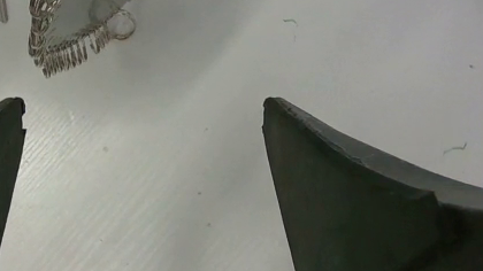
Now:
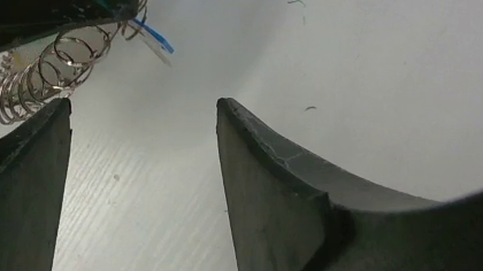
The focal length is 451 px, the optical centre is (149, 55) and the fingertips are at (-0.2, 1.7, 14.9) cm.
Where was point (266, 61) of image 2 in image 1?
[255, 67]
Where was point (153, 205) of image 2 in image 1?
[135, 179]
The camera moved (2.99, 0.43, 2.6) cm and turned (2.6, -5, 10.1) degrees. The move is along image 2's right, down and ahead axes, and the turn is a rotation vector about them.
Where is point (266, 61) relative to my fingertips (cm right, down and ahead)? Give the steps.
Same point in image 1: (255, 67)
Lens distortion: small
With the camera's turn undone = (255, 67) rotated by (-2.6, 5, -10.1) degrees = (300, 65)
Disparity in x = 300 − 266 = 34 px
Pixels from centre = 300 − 149 = 151 px
Depth = (focal length × move right − pixels from centre × move ahead) ÷ disparity = (451 × 2.99 − 151 × 2.6) ÷ 34 = (1348.49 − 392.6) ÷ 34 = 955.89 ÷ 34 = 28.1 cm
Right of the camera = (x − centre x) × depth ÷ focal length = (266 − 149) × 28.1 ÷ 451 = 7.3 cm
Down from the camera = (y − centre y) × depth ÷ focal length = (61 − 55) × 28.1 ÷ 451 = 0.4 cm
Offset = (right, down, depth) − fingertips = (7.3, 0.4, 28.1) − (-0.2, 1.7, 14.9) = (7.5, -1.3, 13.2) cm
Is that point where the fingertips would close? no
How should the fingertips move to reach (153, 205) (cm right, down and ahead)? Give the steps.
Same point in image 1: (135, 179)
Lens distortion: small
With the camera's turn undone = (135, 179) rotated by (-2.6, 5, -10.1) degrees = (198, 199)
Disparity in x = 198 − 153 = 45 px
Pixels from centre = 198 − 149 = 49 px
Depth = (focal length × move right − pixels from centre × move ahead) ÷ disparity = (451 × 2.99 − 49 × 2.6) ÷ 45 = (1348.49 − 127.4) ÷ 45 = 1221.09 ÷ 45 = 27.1 cm
Right of the camera = (x − centre x) × depth ÷ focal length = (153 − 149) × 27.1 ÷ 451 = 0.2 cm
Down from the camera = (y − centre y) × depth ÷ focal length = (205 − 55) × 27.1 ÷ 451 = 9.0 cm
Offset = (right, down, depth) − fingertips = (0.2, 9.0, 27.1) − (-0.2, 1.7, 14.9) = (0.4, 7.3, 12.2) cm
Is that point where the fingertips would close? no
